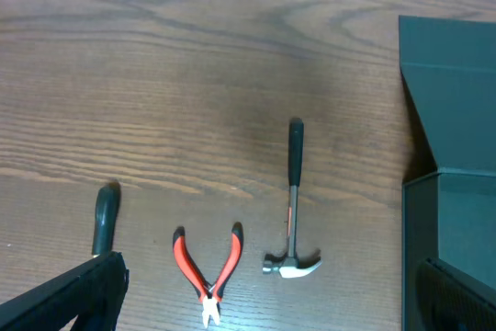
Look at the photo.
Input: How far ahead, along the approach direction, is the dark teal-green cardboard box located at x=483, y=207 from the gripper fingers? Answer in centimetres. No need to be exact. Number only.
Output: 23
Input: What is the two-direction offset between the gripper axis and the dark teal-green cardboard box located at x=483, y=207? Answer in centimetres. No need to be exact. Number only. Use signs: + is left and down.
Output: (-25, 13)
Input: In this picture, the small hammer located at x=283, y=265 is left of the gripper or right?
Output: right
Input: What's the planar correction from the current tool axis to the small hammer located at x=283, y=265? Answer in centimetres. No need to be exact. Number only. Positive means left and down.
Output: (-1, 17)
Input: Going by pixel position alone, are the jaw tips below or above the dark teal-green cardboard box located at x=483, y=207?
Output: below
